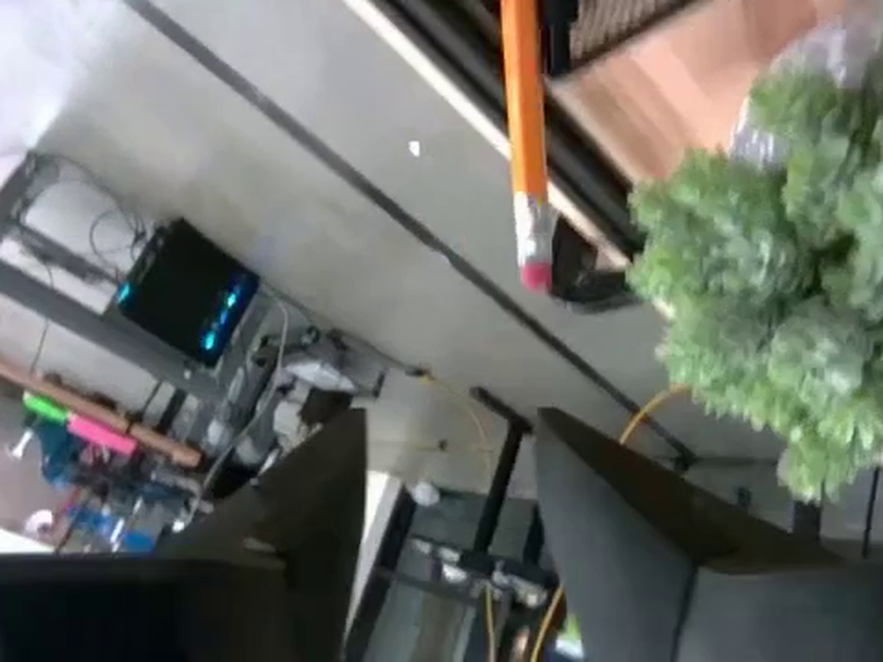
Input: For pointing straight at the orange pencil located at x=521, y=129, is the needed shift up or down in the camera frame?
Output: up
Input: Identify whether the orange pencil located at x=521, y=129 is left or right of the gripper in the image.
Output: right
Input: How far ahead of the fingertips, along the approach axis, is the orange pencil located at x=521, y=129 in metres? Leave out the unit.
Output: 0.03
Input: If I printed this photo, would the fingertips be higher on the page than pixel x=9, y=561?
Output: yes
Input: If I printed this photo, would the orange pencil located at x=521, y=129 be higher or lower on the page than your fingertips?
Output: higher
